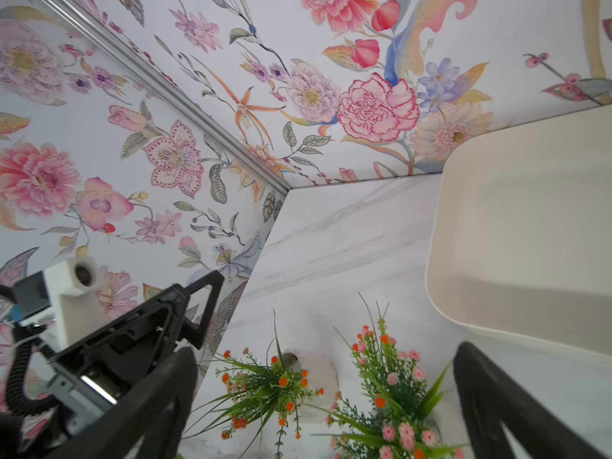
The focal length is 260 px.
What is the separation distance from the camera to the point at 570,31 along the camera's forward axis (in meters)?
0.231

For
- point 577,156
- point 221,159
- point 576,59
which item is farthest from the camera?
point 221,159

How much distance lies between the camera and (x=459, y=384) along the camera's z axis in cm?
8.7

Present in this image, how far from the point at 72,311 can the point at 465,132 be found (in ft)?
1.646

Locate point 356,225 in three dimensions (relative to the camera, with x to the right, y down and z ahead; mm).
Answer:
(111, -9, 555)

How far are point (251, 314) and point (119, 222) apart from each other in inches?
14.04

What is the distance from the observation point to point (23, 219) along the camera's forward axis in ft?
1.657

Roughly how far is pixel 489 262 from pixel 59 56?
2.732ft

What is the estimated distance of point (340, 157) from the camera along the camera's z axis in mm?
587

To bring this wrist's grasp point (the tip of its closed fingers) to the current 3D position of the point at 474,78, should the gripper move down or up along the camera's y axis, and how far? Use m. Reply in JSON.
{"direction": "up", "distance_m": 0.227}

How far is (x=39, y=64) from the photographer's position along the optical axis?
0.502 meters

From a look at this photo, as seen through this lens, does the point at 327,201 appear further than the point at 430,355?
Yes

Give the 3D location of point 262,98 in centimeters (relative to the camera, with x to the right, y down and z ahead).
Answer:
(-8.8, -25.1, 52.6)

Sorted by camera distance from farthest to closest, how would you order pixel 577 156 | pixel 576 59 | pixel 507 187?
pixel 507 187 > pixel 577 156 > pixel 576 59

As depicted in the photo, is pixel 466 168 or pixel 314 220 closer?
pixel 466 168

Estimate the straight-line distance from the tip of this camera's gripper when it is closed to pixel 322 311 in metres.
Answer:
0.433

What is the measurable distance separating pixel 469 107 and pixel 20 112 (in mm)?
768

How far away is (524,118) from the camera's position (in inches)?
12.65

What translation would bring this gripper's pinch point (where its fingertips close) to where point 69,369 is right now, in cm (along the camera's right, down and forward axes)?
(-14.7, 3.1, 6.8)

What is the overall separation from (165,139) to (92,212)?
0.213 metres

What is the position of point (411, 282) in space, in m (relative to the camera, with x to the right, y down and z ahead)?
(0.173, 0.079, 0.411)

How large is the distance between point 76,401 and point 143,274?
1.714 ft

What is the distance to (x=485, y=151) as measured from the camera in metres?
0.357

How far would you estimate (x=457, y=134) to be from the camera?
392mm

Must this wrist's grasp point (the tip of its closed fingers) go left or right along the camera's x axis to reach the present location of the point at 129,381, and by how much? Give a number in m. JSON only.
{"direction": "left", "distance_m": 0.119}

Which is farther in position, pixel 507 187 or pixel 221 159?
pixel 221 159

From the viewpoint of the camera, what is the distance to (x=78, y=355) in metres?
0.173
